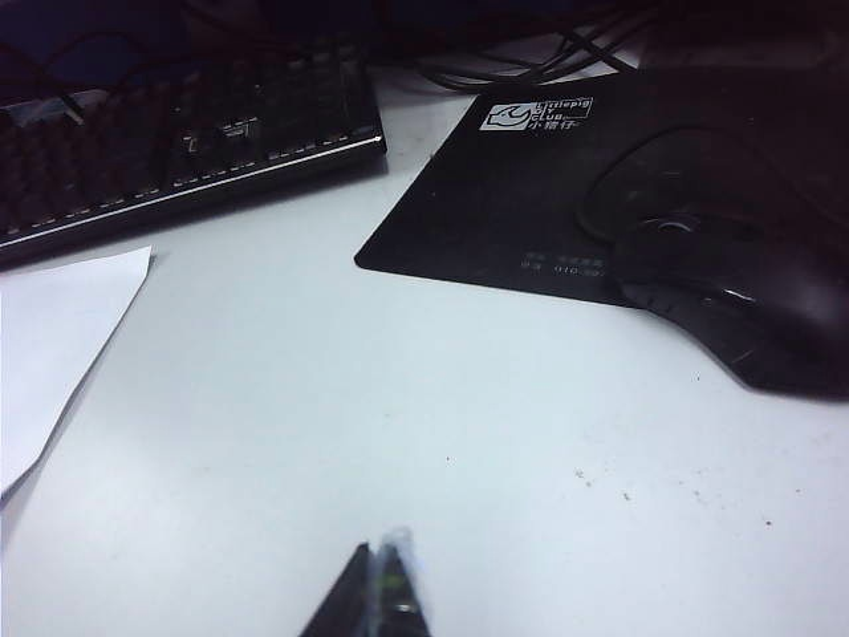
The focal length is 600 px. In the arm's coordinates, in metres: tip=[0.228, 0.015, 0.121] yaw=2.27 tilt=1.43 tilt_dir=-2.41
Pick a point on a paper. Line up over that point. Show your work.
Paper: at (63, 312)
Where the gripper would land: below the image
Error right in the image ≈ -0.234 m
Error up in the image ≈ 0.215 m
Image right, in the arm's axes = (cos(yaw), sin(yaw)) = (cos(2.27), sin(2.27)) = (-0.644, 0.765)
Image up, in the arm's axes = (-sin(yaw), cos(yaw)) = (-0.765, -0.644)
Move = error right × image right + error up × image up = -0.234 × (-0.644, 0.765) + 0.215 × (-0.765, -0.644) = (-0.014, -0.317) m
Target = tip + move = (0.228, 0.015) + (-0.014, -0.317) = (0.214, -0.302) m
Distance to move = √((-0.014)² + (-0.317)²) = 0.317 m
Lined up already (within 0.02 m)? 0.317 ≥ 0.02, so no
